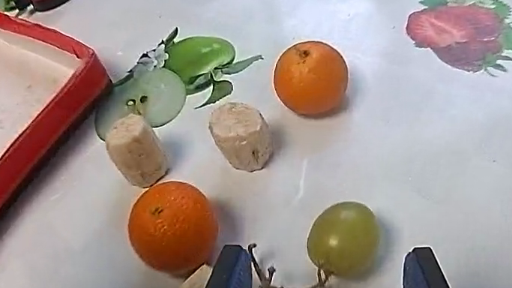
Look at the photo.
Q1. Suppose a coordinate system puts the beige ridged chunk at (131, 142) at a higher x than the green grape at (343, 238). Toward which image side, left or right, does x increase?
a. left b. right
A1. a.

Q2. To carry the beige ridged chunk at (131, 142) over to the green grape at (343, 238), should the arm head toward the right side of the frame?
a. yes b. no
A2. a.

